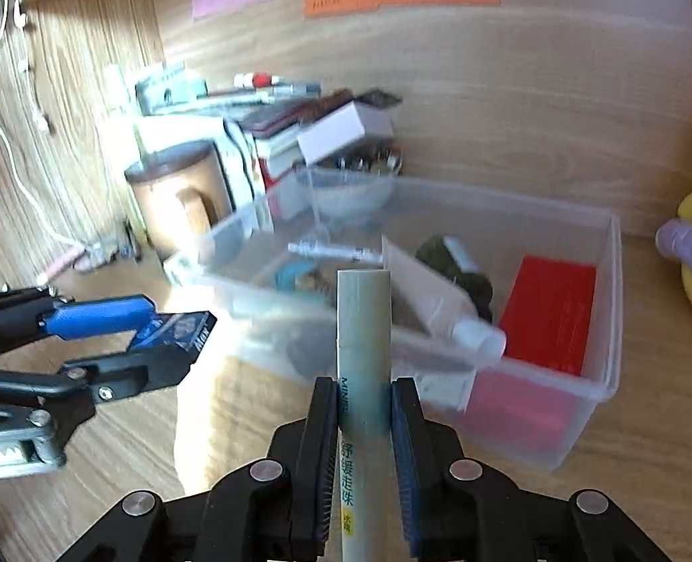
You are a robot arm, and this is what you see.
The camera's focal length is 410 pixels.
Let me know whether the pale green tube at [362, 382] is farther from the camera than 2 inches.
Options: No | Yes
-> Yes
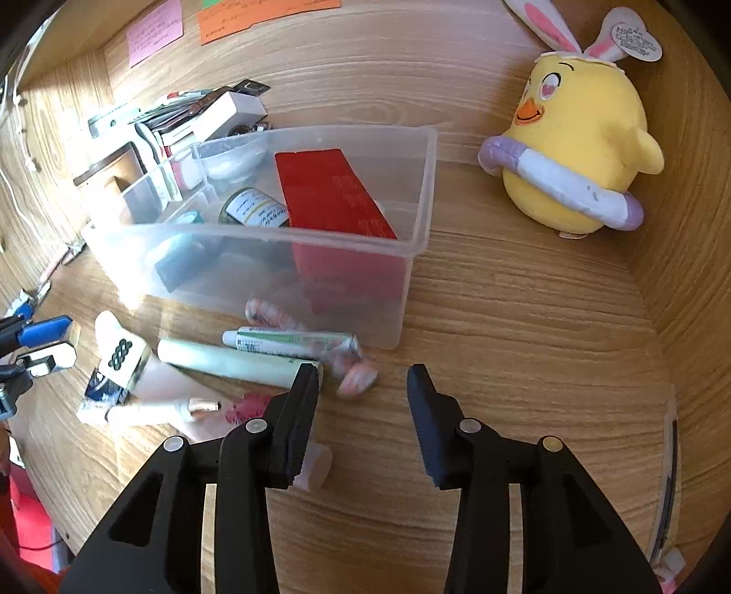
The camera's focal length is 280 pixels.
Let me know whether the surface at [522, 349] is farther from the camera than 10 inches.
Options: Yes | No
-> No
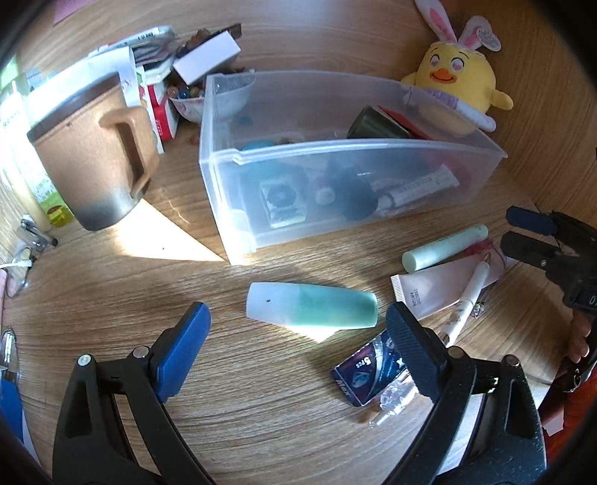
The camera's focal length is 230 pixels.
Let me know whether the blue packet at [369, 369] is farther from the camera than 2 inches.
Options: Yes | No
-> Yes
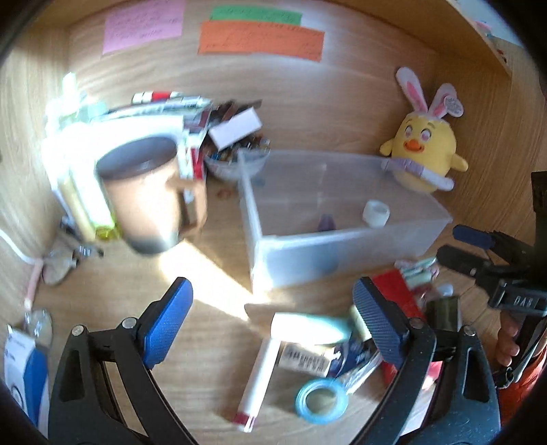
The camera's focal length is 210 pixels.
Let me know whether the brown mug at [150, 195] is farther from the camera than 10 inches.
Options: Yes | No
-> No
